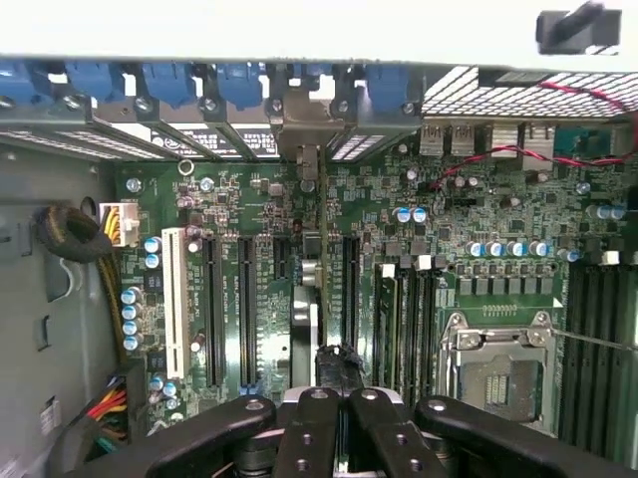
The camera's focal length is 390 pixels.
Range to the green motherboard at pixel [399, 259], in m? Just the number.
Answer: 0.223
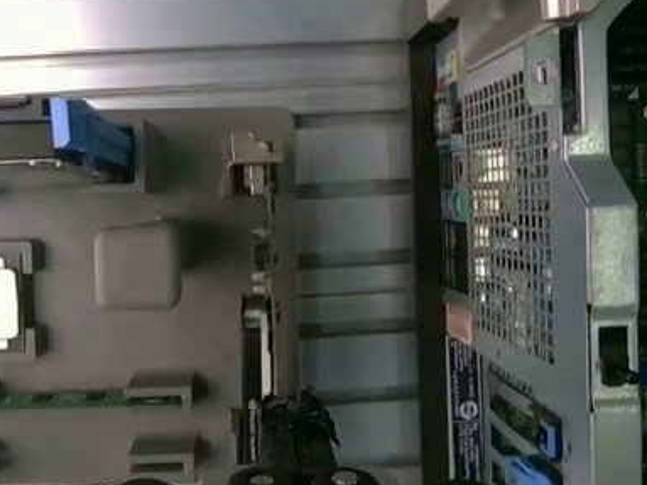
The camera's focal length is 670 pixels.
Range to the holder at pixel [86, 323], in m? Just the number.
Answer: 0.362
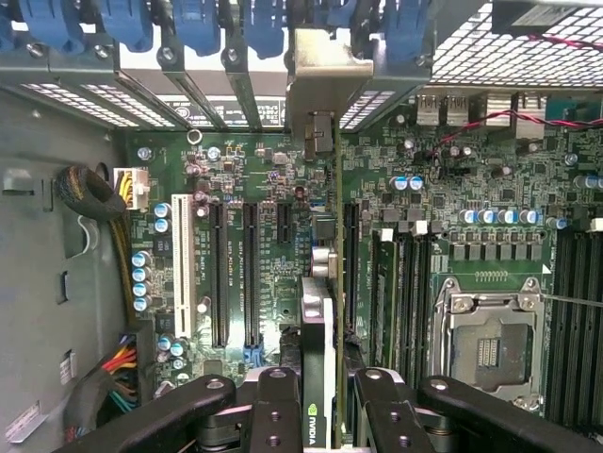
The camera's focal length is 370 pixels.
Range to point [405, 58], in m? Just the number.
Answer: 0.117
